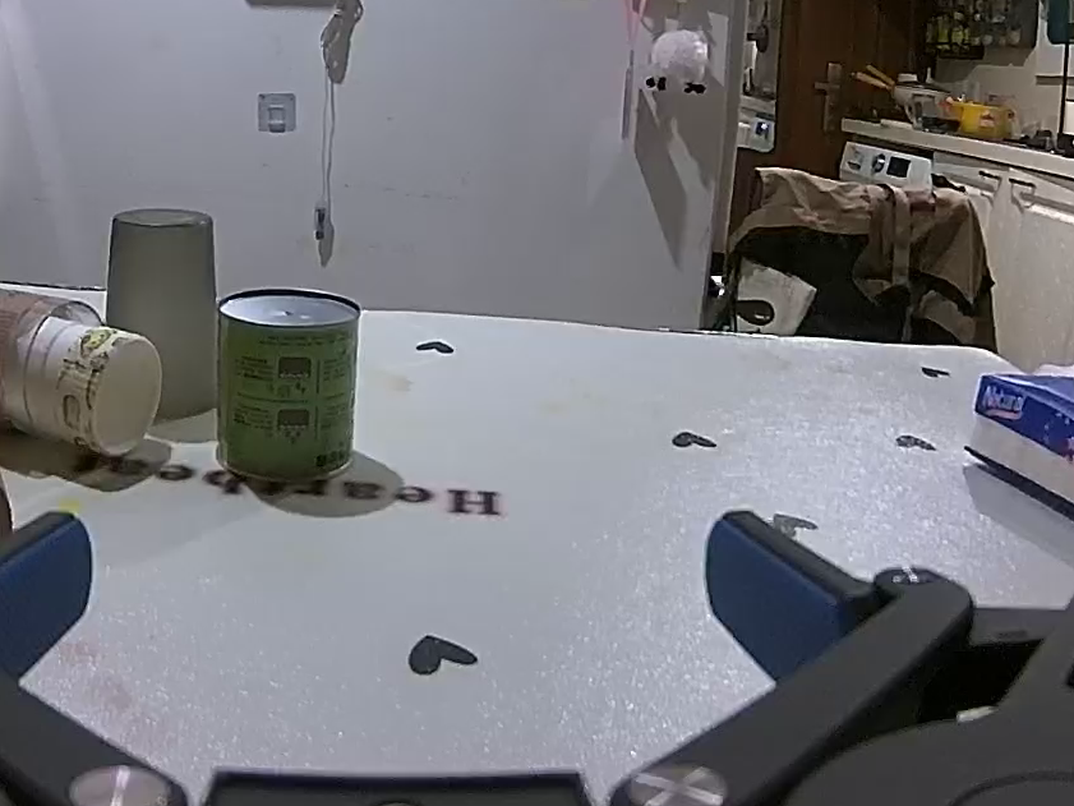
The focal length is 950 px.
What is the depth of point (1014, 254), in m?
2.080
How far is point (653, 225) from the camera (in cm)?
138.8
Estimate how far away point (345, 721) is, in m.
0.294
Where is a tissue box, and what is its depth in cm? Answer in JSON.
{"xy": [1070, 445], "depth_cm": 43.7}
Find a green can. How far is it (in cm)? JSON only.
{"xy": [285, 382], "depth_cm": 46.4}
